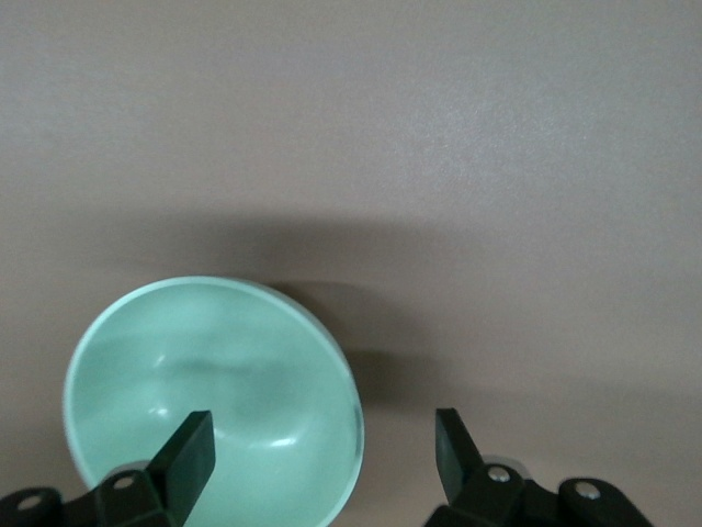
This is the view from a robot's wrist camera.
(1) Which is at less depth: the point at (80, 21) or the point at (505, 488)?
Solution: the point at (505, 488)
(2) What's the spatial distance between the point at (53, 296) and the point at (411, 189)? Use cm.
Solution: 21.0 cm
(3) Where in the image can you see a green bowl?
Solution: (214, 401)
